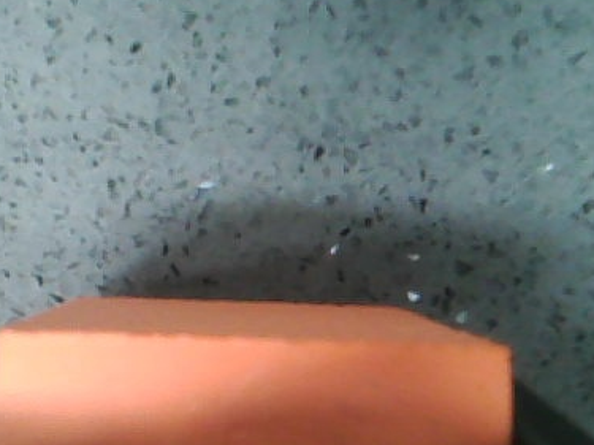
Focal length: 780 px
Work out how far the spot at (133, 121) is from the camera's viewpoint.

The spot at (133, 121) sits about 15.4 cm away.

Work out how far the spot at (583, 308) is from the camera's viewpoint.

The spot at (583, 308) sits about 15.7 cm away.

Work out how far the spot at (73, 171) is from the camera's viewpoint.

The spot at (73, 171) sits about 15.2 cm away.

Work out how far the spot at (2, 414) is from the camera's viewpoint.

The spot at (2, 414) sits about 8.5 cm away.

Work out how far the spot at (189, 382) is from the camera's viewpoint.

The spot at (189, 382) sits about 8.7 cm away.

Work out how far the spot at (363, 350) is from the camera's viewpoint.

The spot at (363, 350) sits about 8.8 cm away.

